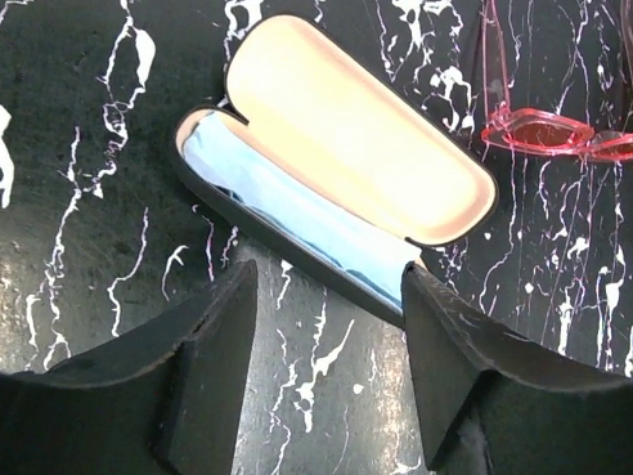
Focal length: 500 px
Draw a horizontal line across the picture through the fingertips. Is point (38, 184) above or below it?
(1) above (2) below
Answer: 1
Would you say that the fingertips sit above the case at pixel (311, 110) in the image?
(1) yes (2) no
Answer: 2
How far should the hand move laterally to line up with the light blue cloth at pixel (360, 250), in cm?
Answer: Right: 1.4 centimetres
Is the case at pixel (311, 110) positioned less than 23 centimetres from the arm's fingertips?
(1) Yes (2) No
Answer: 1
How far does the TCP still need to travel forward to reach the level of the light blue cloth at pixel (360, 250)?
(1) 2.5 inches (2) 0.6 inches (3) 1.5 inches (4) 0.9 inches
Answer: 1
